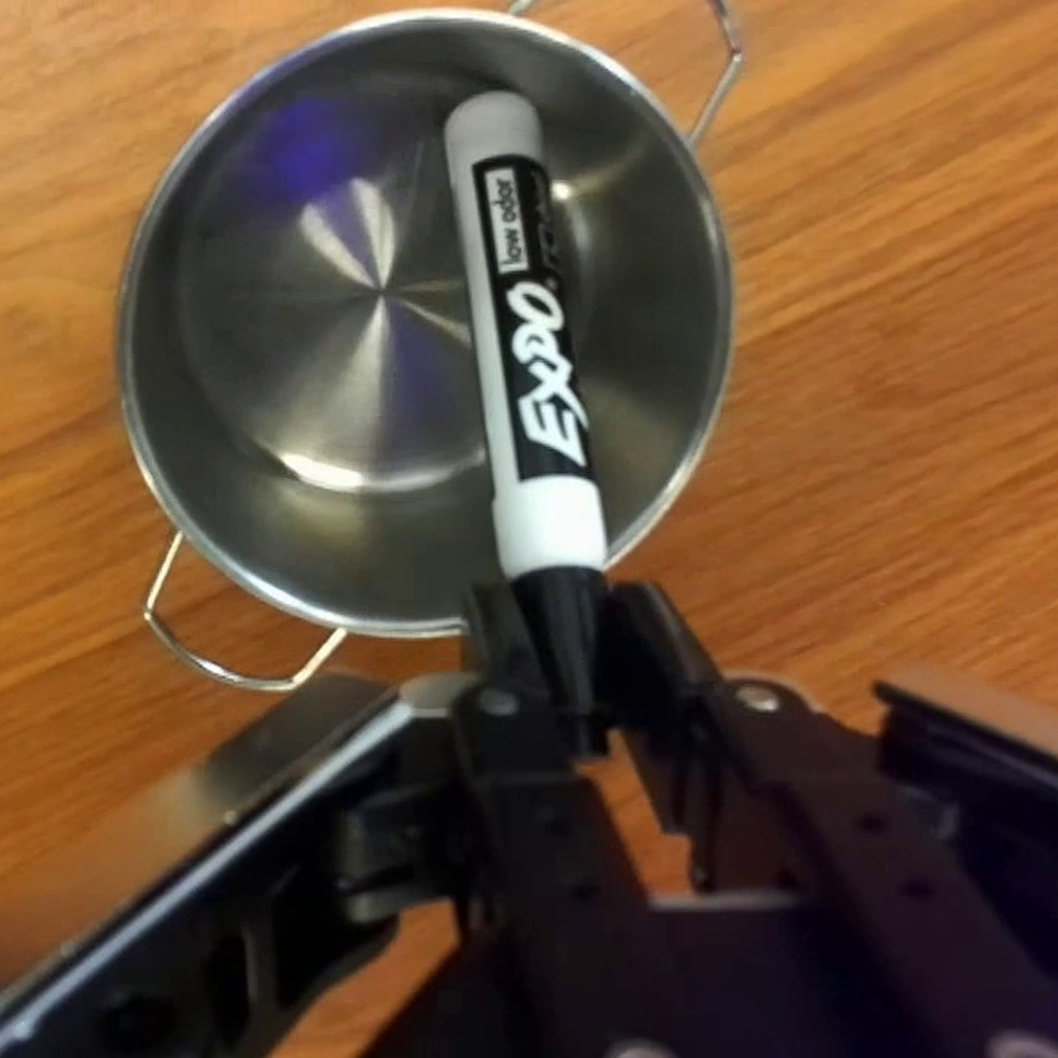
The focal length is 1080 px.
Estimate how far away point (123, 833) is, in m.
0.105
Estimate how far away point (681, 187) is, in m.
0.161
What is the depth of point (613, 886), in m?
0.087
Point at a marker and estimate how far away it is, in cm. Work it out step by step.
Position in the image: (550, 525)
Edges: (491, 93), (574, 710)
Apparent size = √((574 − 491)² + (710 − 93)²) = 623 px
True size ≈ 10.3 cm
Depth = focal length × true size / apparent size = 1080 × 10.3 / 623 = 17.9 cm
